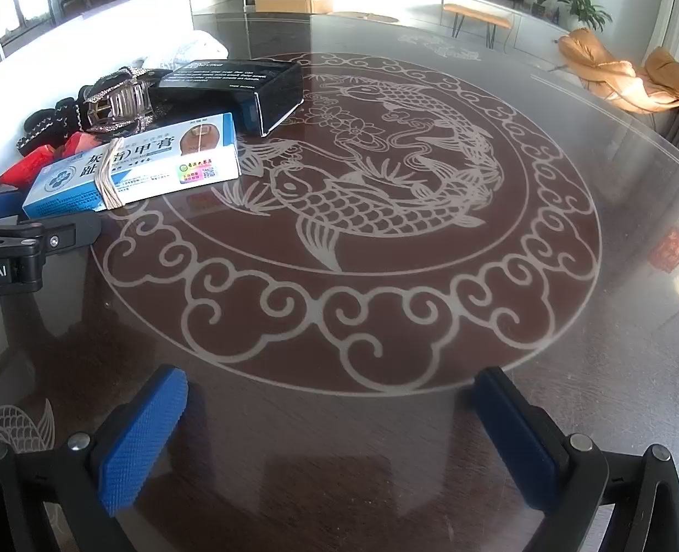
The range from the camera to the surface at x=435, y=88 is 0.265 m.
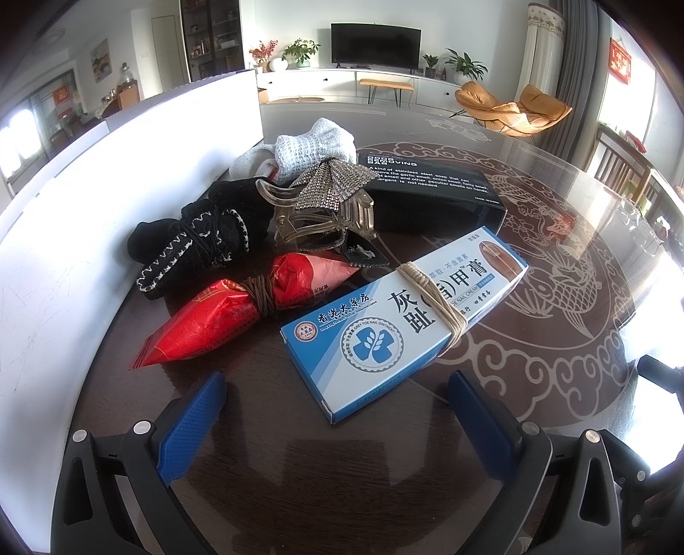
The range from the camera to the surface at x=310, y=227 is 0.125 m.
